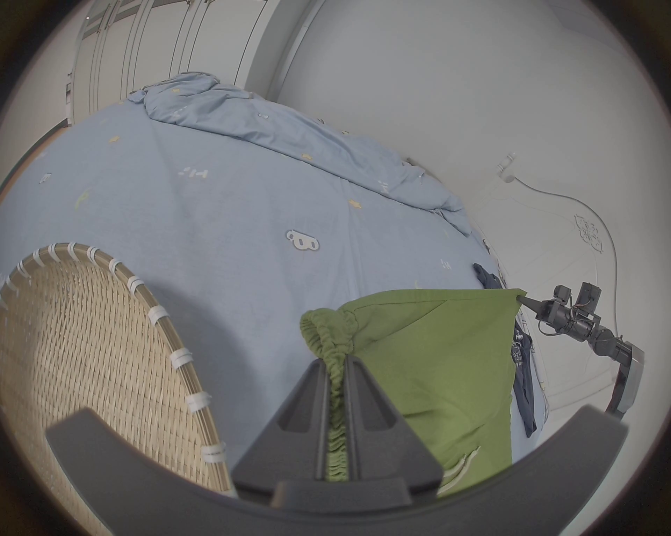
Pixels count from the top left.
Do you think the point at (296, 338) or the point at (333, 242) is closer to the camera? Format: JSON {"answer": "point at (296, 338)"}
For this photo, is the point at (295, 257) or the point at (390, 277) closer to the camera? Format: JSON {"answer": "point at (295, 257)"}
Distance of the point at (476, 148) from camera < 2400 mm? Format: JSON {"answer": true}
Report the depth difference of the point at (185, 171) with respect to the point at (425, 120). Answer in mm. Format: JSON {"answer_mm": -858}
